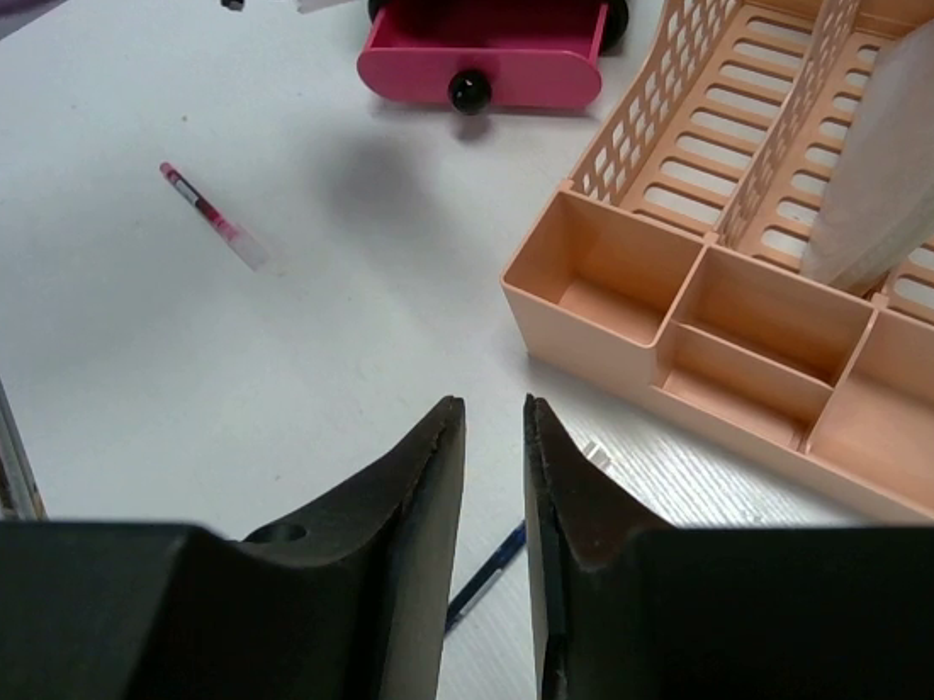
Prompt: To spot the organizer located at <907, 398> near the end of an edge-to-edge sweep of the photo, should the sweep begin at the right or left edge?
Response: left

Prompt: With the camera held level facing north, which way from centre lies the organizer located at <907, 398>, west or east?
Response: east

